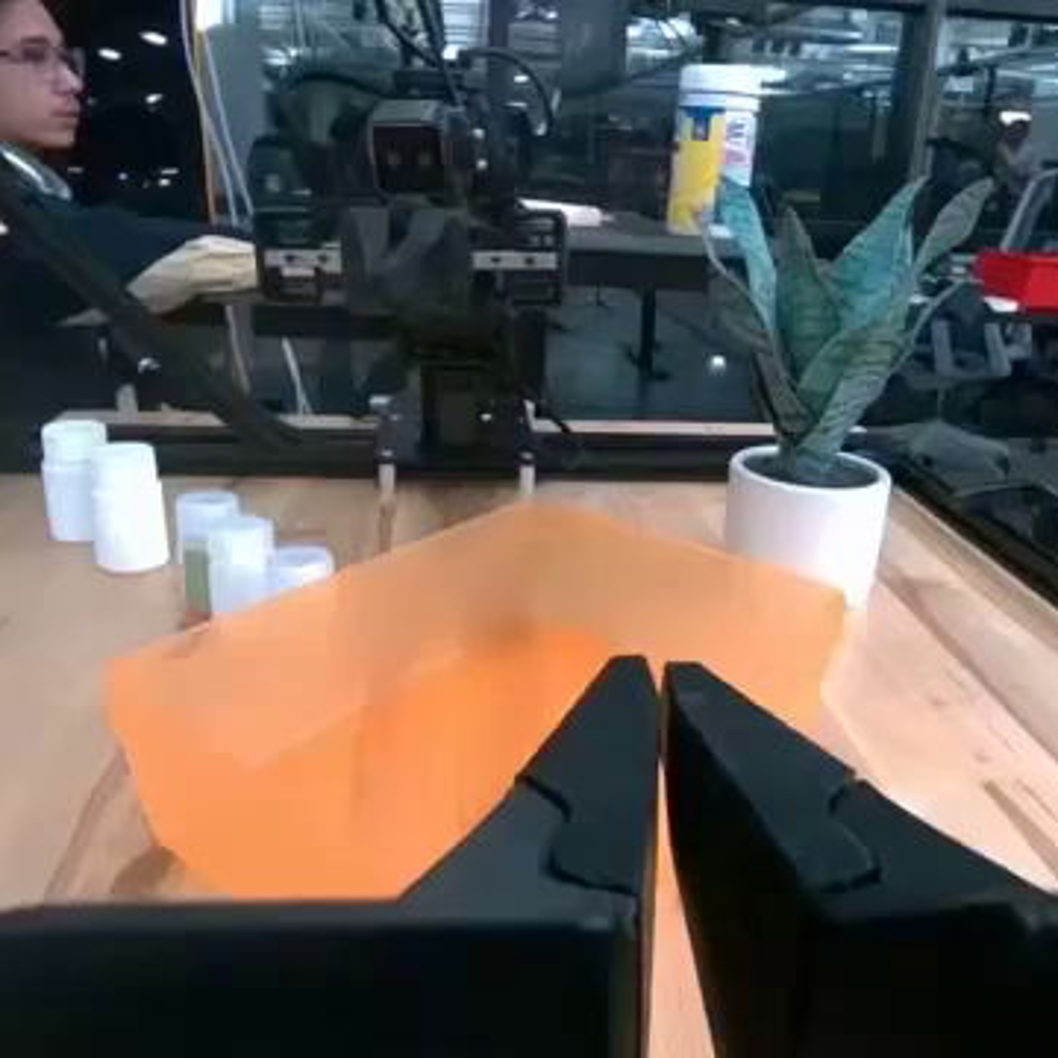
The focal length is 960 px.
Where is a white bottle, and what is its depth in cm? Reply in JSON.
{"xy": [127, 489], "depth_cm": 55.2}
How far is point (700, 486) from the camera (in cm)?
75.6
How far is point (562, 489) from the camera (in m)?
0.738
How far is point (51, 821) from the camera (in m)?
0.357
